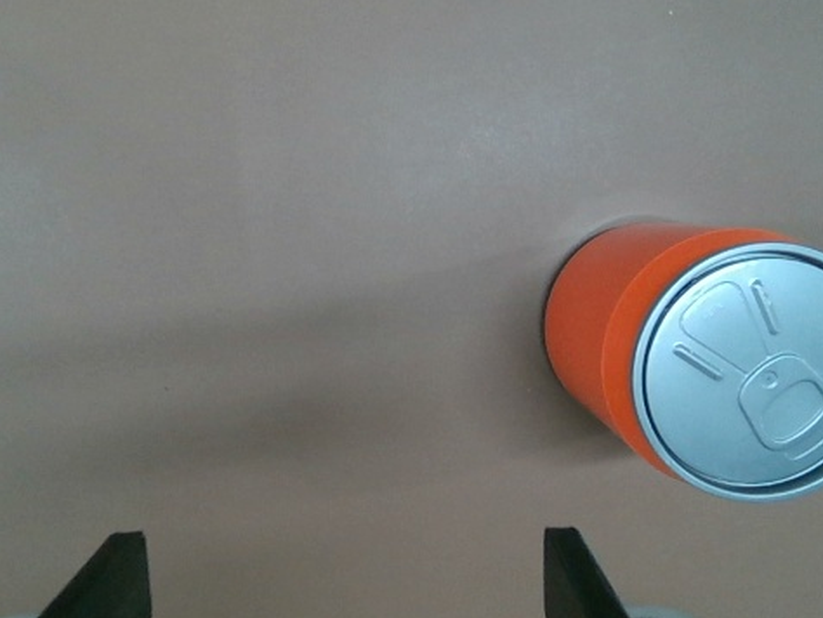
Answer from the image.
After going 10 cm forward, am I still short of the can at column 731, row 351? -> Yes.
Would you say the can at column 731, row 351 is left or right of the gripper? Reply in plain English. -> Right, I think.
